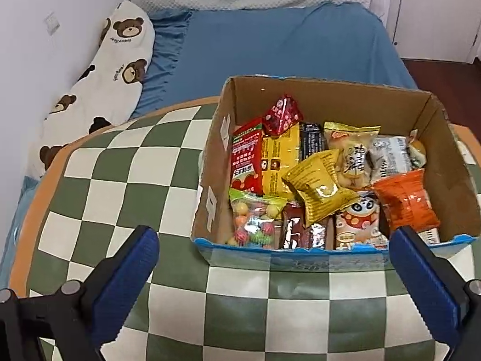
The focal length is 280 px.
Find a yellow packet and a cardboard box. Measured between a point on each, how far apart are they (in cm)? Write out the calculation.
Yellow packet: at (319, 184), depth ≈ 34.7 cm
Cardboard box: at (449, 154), depth ≈ 35.5 cm
Difference in the image plane ≈ 20.5 cm
Depth difference = 35.5 - 34.7 = 0.8 cm
Straight-line distance = √(difference in the image plane² + depth difference²) = √(20.5² + 0.8²) = 20.5 cm
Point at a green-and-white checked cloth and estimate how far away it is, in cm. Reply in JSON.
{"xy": [280, 329], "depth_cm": 30.1}
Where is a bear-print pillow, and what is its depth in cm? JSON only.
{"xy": [105, 81], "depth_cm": 107.6}
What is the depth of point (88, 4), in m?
1.100
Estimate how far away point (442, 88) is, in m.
1.771
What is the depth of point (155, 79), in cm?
118.1
